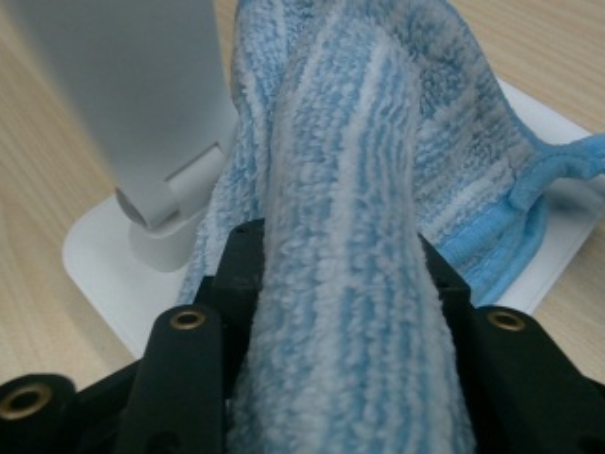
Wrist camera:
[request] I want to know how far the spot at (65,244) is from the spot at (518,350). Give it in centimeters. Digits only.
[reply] 14.6
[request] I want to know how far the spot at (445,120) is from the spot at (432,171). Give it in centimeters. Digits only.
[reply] 1.5
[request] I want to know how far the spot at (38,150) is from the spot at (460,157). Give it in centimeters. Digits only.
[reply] 16.5
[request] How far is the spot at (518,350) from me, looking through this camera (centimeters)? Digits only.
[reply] 6.6
